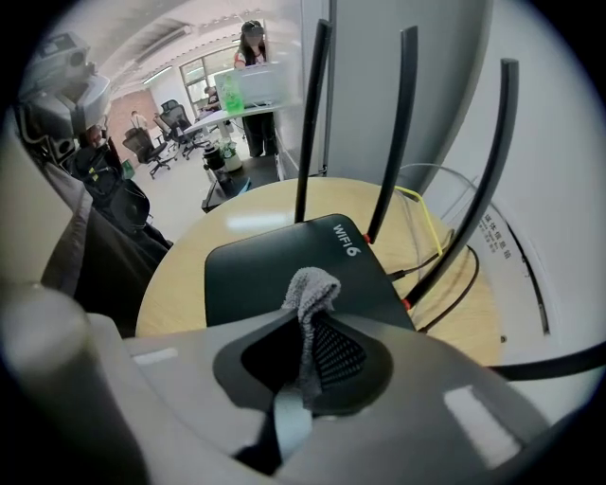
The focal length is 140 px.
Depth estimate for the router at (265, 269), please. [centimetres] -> 13.0
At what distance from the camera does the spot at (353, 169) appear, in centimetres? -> 36.0
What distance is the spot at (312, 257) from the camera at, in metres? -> 0.136
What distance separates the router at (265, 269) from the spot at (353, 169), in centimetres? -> 36.5
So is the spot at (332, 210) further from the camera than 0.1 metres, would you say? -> yes
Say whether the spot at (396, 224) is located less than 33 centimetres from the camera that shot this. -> yes
